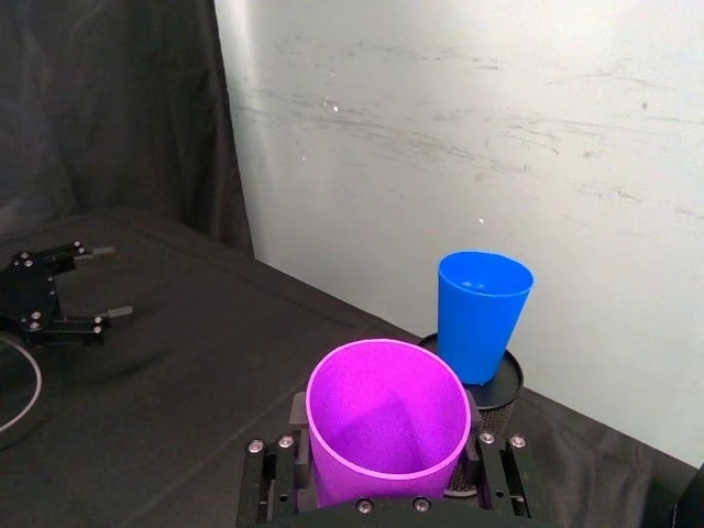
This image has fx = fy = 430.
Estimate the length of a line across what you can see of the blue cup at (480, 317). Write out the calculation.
Real size ≈ 5.1 cm
Endpoints: (439, 301), (511, 330)
Size in pixels = √((511 − 439)² + (330 − 301)²) = 78 px
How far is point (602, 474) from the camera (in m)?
0.36
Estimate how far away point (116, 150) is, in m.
0.78
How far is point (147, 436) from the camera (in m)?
0.37
